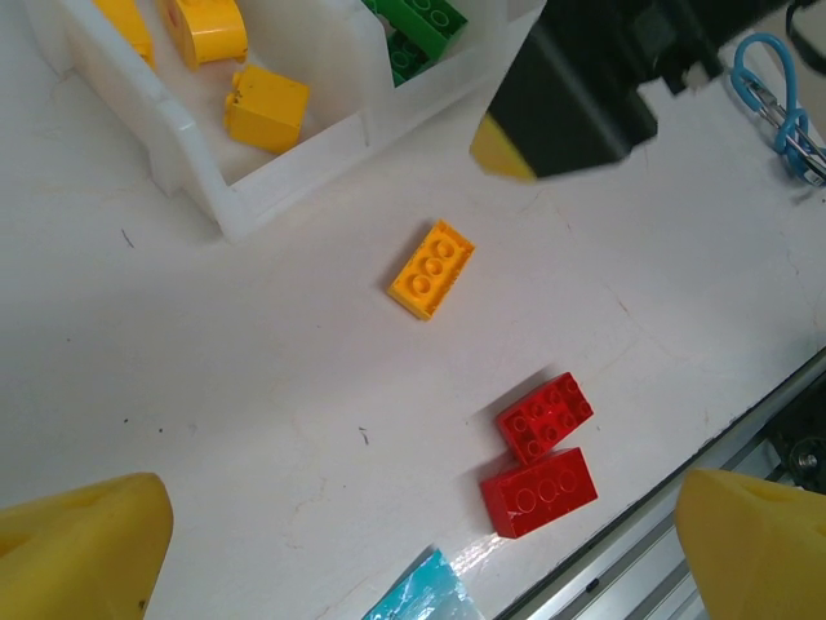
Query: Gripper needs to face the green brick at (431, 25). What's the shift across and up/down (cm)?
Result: right 0.8, up 9.7
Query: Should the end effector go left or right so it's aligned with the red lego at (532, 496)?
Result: right
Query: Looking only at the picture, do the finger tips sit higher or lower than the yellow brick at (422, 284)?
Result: Lower
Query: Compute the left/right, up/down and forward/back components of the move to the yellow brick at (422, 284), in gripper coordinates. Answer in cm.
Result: right 0.2, down 5.1, forward 22.3
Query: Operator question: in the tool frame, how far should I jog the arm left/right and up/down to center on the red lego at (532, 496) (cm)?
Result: right 6.5, down 14.8
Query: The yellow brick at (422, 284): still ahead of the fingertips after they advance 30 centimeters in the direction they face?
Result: No
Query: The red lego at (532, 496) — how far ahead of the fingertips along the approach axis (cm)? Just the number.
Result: 14.4
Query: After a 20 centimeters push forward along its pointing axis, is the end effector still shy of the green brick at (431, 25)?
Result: Yes
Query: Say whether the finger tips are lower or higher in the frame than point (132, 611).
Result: Higher
